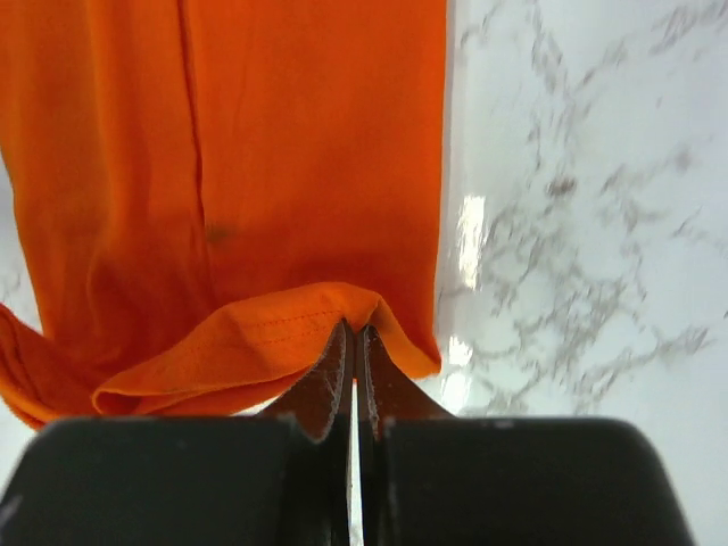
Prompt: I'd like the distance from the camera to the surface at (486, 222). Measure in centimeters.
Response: 20.2 cm

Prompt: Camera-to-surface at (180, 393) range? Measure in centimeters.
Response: 19.6 cm

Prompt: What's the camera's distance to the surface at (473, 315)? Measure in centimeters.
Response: 21.4 cm

